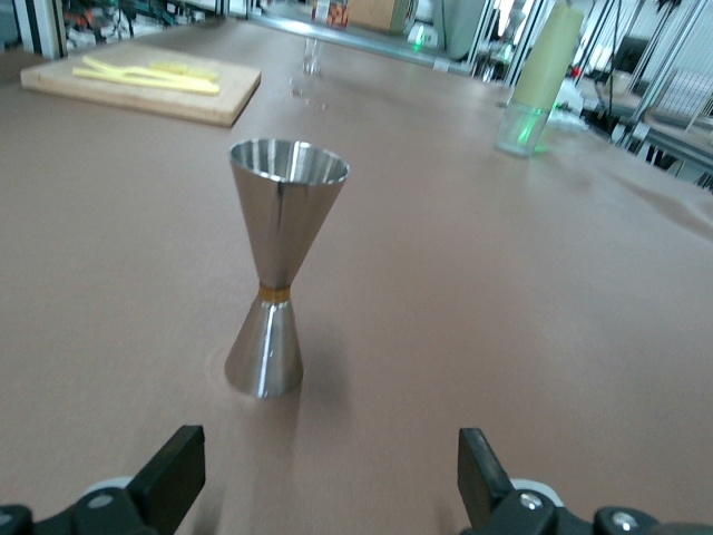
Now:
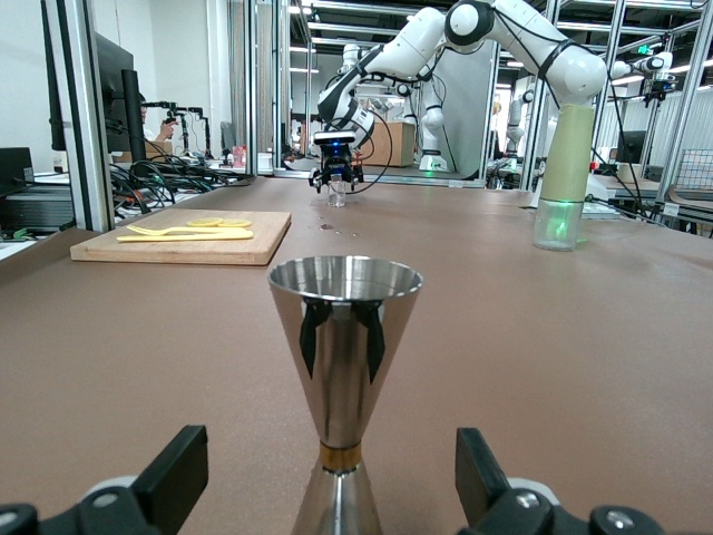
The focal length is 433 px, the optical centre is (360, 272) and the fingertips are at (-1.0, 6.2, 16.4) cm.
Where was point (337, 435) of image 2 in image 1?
[272, 276]
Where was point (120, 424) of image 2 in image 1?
[92, 255]
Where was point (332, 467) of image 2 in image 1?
[267, 302]
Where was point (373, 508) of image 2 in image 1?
[295, 334]
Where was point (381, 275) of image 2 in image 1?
[320, 163]
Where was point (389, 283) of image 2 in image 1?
[325, 171]
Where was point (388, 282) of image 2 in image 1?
[324, 169]
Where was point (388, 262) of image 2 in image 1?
[326, 153]
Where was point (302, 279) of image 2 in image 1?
[256, 156]
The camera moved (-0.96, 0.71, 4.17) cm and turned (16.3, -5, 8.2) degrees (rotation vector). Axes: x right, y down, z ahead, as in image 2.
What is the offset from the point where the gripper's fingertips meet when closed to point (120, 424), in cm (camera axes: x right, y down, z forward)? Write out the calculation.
Match in image 1: (92, 255)
Lens distortion: small
Without the rotation = (92, 255) rotated by (-16.3, 5, -8.2) degrees = (141, 414)
Parallax in x = 141 - 120 = 21 px
Pixels from centre = 141 - 360 = -219 px
Depth = (focal length * move right - pixels from centre * move ahead) / parallax = (433 * (-0.96) - (-219) * 4.17) / 21 = (-415.68 - (-913.23)) / 21 = 497.55 / 21 = 23.7 cm
Right of the camera = (x - centre x) * depth / focal length = (120 - 360) * 23.7 / 433 = -13.1 cm
Down from the camera = (y - centre y) * depth / focal length = (424 - 272) * 23.7 / 433 = 8.3 cm
Offset = (right, down, depth) - fingertips = (-13.1, 8.3, 23.7) - (-1.0, 6.2, 16.4) = (-12.1, 2.1, 7.3) cm
Between the fingers? no
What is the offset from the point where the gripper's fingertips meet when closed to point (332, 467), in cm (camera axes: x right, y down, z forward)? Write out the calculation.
Match in image 1: (267, 302)
Lens distortion: small
Without the rotation = (267, 302) rotated by (-16.3, 5, -8.2) degrees = (316, 441)
Parallax in y = 441 - 467 = -26 px
Pixels from centre = 441 - 272 = 169 px
Depth = (focal length * move down - pixels from centre * move ahead) / parallax = (433 * 0.71 - 169 * 4.17) / (-26) = (307.43 - 704.73) / (-26) = -397.3 / (-26) = 15.3 cm
Right of the camera = (x - centre x) * depth / focal length = (332 - 360) * 15.3 / 433 = -1.0 cm
Down from the camera = (y - centre y) * depth / focal length = (467 - 272) * 15.3 / 433 = 6.9 cm
Offset = (right, down, depth) - fingertips = (-1.0, 6.9, 15.3) - (-1.0, 6.2, 16.4) = (0.0, 0.7, -1.1) cm
Between the fingers? yes
